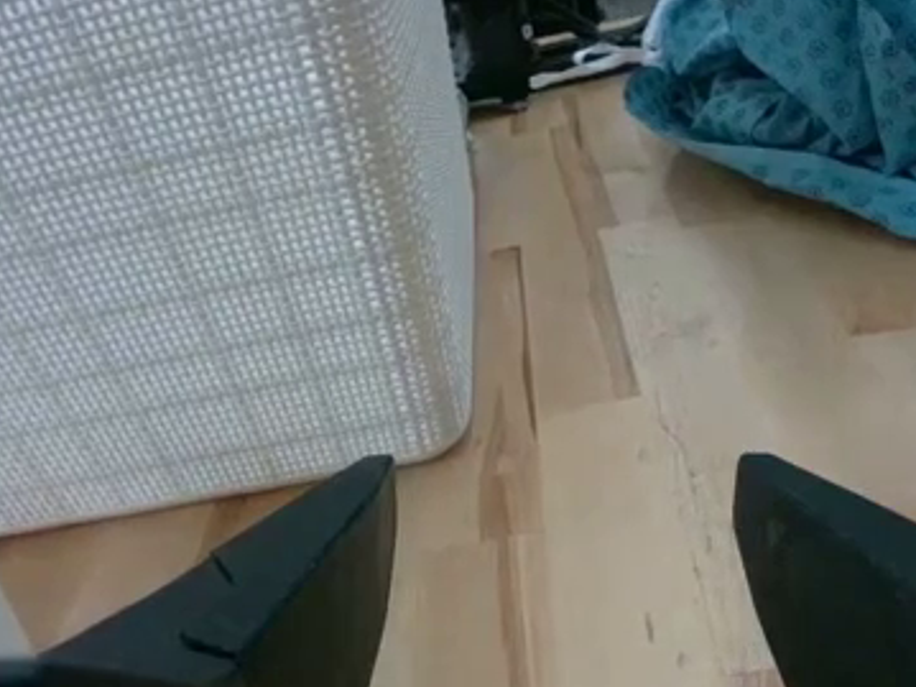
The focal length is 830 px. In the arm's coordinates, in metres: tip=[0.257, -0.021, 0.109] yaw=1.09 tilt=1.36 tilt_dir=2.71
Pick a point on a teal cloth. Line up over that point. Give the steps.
Teal cloth: at (899, 75)
Going straight down, the gripper lands: below the image
Offset right in the image: about 0.165 m
Offset up in the image: about 0.303 m
Image right, in the arm's axes = (cos(yaw), sin(yaw)) = (cos(1.09), sin(1.09)) = (0.462, 0.887)
Image up, in the arm's axes = (-sin(yaw), cos(yaw)) = (-0.887, 0.462)
Move = offset right * image right + offset up * image up = 0.165 * (0.462, 0.887) + 0.303 * (-0.887, 0.462) = (-0.193, 0.286) m
Target = tip + move = (0.257, -0.021) + (-0.193, 0.286) = (0.064, 0.265) m
Length of the move = sqrt((-0.193)^2 + 0.286^2) = 0.345 m
Lined up before the move (within 0.02 m)? 0.345 >= 0.02, so no
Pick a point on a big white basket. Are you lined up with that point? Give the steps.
Big white basket: at (70, 174)
Going straight down, the gripper lands: below the image
Offset right in the image: about -0.138 m
Offset up in the image: about 0.152 m
Image right, in the arm's axes = (cos(yaw), sin(yaw)) = (cos(1.09), sin(1.09)) = (0.462, 0.887)
Image up, in the arm's axes = (-sin(yaw), cos(yaw)) = (-0.887, 0.462)
Move = offset right * image right + offset up * image up = -0.138 * (0.462, 0.887) + 0.152 * (-0.887, 0.462) = (-0.199, -0.052) m
Target = tip + move = (0.257, -0.021) + (-0.199, -0.052) = (0.058, -0.073) m
Length of the move = sqrt((-0.199)^2 + (-0.052)^2) = 0.206 m
Lined up (within 0.02 m)? 0.206 >= 0.02, so no
